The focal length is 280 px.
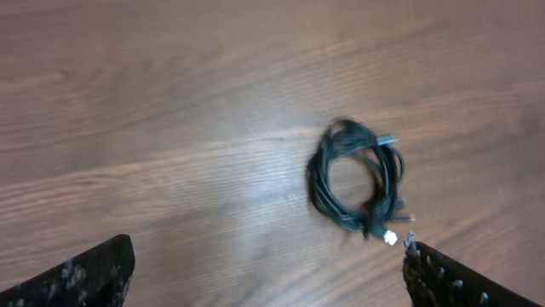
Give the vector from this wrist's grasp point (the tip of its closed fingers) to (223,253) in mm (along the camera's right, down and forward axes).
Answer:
(-54, 76, 210)

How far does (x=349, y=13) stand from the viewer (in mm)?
397

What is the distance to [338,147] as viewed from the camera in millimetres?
340

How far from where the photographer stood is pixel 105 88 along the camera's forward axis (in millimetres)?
323

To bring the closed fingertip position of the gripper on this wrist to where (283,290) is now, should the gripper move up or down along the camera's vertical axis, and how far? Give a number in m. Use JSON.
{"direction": "down", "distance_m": 0.118}

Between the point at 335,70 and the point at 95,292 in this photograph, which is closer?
the point at 95,292

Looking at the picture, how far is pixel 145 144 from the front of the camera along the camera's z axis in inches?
12.45

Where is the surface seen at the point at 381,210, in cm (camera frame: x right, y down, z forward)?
(12.4, 6.5, 31.9)

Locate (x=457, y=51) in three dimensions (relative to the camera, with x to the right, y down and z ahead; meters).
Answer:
(0.278, -0.154, 0.413)

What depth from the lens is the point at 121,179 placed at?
0.999 feet

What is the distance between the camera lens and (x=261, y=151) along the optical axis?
335 mm

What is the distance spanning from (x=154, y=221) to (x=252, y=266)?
118 millimetres

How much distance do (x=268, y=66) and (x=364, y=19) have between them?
0.165 m

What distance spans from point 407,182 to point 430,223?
58 mm

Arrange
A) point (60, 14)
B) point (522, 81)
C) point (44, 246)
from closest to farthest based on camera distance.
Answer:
point (44, 246)
point (60, 14)
point (522, 81)

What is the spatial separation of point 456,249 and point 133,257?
0.387 m

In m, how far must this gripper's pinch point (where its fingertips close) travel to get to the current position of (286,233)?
0.232

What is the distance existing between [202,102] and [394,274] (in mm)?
310

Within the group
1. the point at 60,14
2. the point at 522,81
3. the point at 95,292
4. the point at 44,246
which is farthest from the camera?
the point at 522,81

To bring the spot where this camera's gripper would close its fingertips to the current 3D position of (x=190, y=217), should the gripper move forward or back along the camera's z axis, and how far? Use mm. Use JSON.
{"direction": "forward", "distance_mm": 212}

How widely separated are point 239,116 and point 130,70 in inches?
5.59

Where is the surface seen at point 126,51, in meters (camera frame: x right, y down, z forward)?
(-0.180, -0.125, 0.336)

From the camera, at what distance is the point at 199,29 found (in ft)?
1.170

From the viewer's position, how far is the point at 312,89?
363mm

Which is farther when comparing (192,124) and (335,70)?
(335,70)

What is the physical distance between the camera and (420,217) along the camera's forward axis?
34.8cm

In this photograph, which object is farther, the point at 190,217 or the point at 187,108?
the point at 187,108
